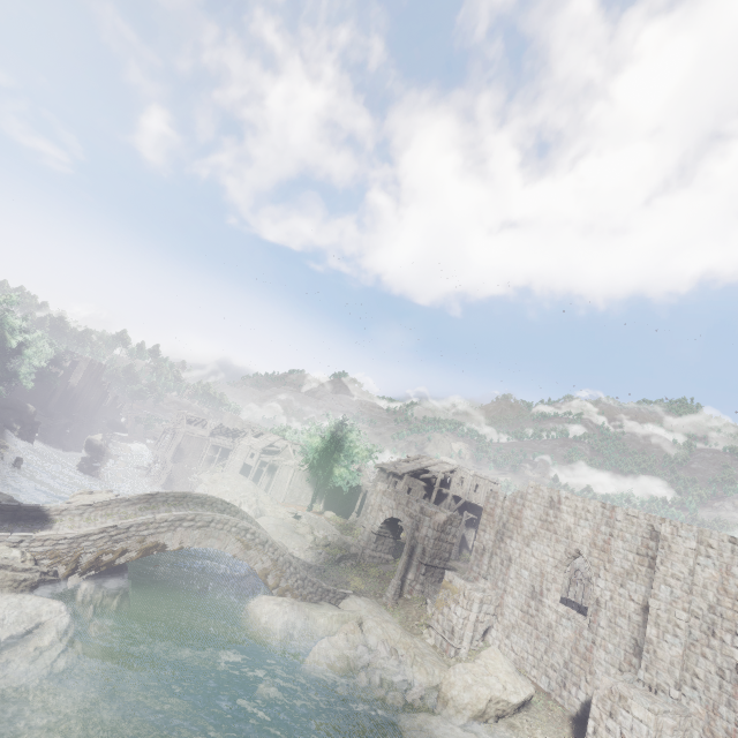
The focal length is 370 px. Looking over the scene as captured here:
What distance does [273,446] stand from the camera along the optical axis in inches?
2813

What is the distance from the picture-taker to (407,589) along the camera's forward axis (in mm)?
25906

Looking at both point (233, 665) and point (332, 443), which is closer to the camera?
point (233, 665)

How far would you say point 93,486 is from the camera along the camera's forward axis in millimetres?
36281

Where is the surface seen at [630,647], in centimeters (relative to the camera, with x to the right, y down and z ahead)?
(1168, 1245, 1650)

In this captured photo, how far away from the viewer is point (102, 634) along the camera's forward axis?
49.1 feet

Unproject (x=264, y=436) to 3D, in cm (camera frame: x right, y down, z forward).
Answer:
(-1946, 1258, 6881)

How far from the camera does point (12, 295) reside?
36312 millimetres

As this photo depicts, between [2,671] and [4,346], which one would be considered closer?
[2,671]

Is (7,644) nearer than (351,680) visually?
Yes

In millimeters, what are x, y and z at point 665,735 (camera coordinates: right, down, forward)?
(10461, 12898, 13000)

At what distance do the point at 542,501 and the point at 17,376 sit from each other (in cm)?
4808

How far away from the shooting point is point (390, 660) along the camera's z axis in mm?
18734

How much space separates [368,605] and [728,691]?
1671 cm

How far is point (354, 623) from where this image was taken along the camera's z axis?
814 inches

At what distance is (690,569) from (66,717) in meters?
23.4

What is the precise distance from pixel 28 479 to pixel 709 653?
4315cm

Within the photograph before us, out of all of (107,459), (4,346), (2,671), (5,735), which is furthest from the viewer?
(107,459)

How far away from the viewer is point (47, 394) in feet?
219

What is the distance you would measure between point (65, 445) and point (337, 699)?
57278mm

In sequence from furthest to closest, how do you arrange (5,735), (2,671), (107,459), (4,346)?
(107,459)
(4,346)
(2,671)
(5,735)

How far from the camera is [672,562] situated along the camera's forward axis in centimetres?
1636

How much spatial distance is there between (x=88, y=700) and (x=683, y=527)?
24.2 metres
